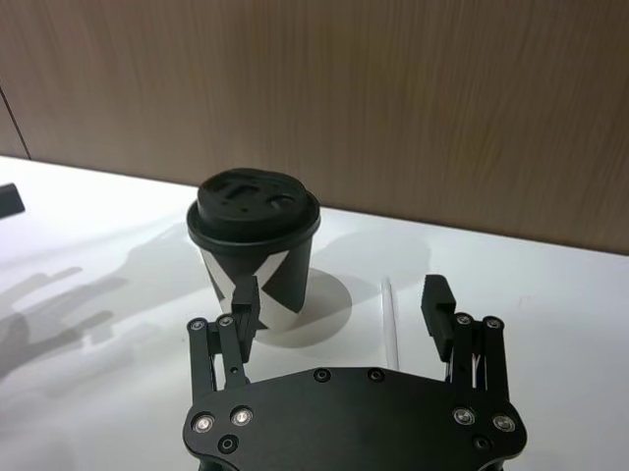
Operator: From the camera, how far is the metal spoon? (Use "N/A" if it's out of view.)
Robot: N/A
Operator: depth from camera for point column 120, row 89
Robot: 18.2 inches
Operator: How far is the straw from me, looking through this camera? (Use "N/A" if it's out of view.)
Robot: 12.5 inches
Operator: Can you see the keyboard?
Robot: no
